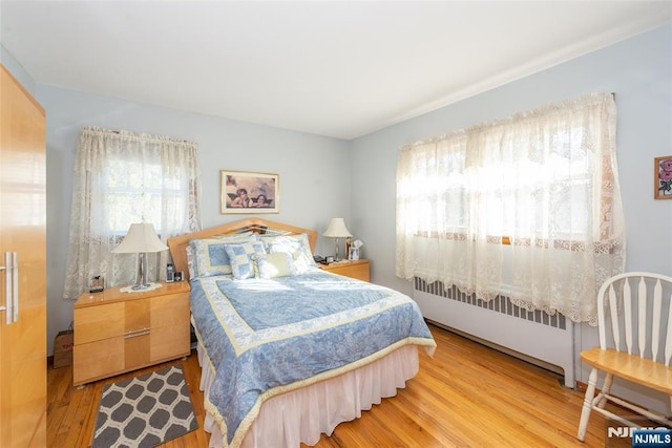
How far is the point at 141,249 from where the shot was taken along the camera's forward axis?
250cm

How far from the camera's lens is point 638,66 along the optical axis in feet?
6.15

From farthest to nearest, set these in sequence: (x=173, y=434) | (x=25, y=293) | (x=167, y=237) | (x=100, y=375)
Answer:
(x=167, y=237) > (x=100, y=375) > (x=173, y=434) > (x=25, y=293)

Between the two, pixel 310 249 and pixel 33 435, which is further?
pixel 310 249

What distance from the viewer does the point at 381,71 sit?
2396 millimetres

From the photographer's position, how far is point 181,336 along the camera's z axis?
8.59 ft

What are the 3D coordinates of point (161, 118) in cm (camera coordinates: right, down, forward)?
(-199, -121, 308)

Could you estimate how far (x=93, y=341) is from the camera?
7.39 feet

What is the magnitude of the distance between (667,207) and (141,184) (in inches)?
175

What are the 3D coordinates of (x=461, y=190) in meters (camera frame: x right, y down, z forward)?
(1.37, -0.37, 2.95)

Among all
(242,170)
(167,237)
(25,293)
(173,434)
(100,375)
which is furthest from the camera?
(242,170)

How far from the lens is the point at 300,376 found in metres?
1.58

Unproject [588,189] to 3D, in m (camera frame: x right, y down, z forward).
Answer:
(1.92, -0.26, 2.06)

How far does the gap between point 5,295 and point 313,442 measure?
5.47ft

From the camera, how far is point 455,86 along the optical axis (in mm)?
2693

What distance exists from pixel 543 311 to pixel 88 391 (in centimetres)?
382

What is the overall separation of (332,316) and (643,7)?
277cm

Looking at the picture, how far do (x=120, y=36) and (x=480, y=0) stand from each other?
2363 mm

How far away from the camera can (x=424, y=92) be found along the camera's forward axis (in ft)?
9.32

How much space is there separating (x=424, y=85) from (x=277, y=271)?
2438 millimetres

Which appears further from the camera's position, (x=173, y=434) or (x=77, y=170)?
(x=77, y=170)

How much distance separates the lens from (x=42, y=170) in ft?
4.89

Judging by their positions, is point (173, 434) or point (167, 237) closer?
point (173, 434)
